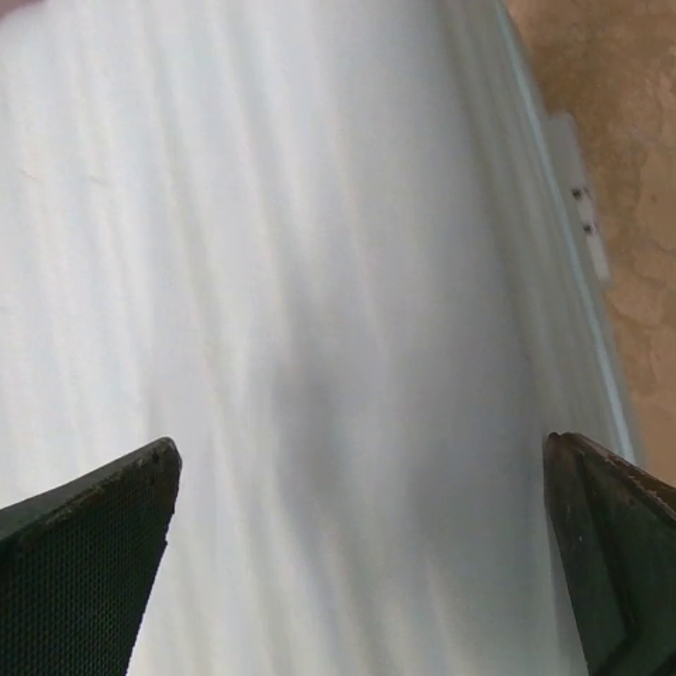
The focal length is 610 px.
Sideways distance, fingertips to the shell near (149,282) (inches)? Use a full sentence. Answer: The horizontal offset in the image from the tool tip to the shell near (149,282) is 3.0 inches to the left.
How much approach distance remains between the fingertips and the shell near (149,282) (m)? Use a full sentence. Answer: The fingertips would draw even with the shell near (149,282) after a forward move of 0.068 metres.
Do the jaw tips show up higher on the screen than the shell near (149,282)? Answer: No.
